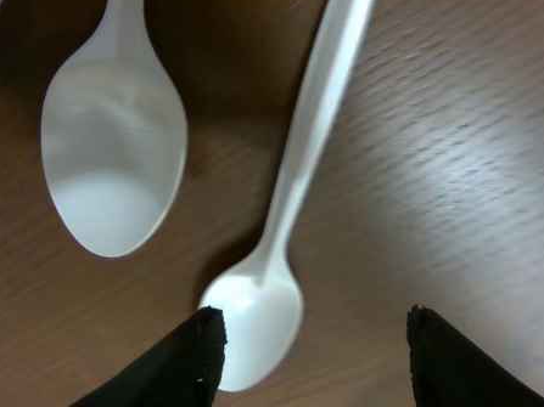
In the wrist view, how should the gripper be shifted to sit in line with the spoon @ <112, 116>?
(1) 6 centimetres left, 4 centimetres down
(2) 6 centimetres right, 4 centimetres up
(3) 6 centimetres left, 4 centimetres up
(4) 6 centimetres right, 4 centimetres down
3
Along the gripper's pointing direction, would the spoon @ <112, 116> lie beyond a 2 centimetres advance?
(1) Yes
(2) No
1
